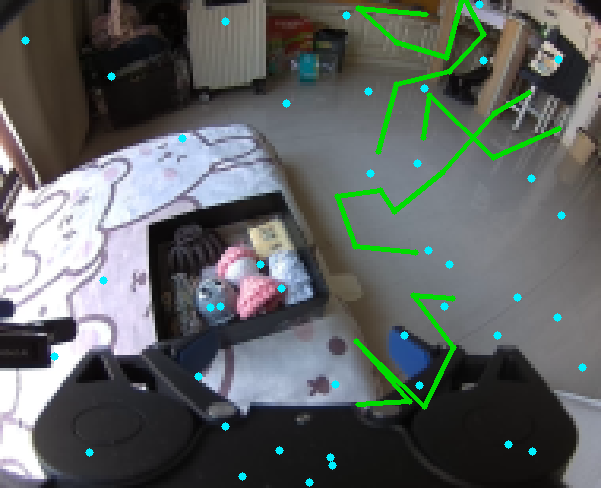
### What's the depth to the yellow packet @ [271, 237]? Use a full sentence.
Relative to the camera, the yellow packet @ [271, 237] sits at a depth of 40 cm.

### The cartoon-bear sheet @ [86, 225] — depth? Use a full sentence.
The range from the camera to the cartoon-bear sheet @ [86, 225] is 43 cm.

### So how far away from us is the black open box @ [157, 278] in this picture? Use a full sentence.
Looking through the camera, the black open box @ [157, 278] is about 32 cm away.

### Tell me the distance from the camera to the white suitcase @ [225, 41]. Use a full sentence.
The z-distance from the camera to the white suitcase @ [225, 41] is 91 cm.

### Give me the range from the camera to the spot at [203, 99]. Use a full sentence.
The spot at [203, 99] sits 109 cm from the camera.

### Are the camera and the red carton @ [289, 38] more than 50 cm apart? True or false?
True.

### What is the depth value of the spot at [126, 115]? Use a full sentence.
The spot at [126, 115] has a depth from the camera of 94 cm.

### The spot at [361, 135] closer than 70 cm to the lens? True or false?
False.

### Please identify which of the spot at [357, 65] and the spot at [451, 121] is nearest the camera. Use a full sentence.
Between the spot at [357, 65] and the spot at [451, 121], the one more in the foreground is the spot at [451, 121].

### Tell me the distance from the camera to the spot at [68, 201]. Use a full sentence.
The spot at [68, 201] appears at a camera distance of 47 cm.

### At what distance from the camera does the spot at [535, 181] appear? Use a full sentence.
In camera coordinates, the spot at [535, 181] has a depth of 97 cm.

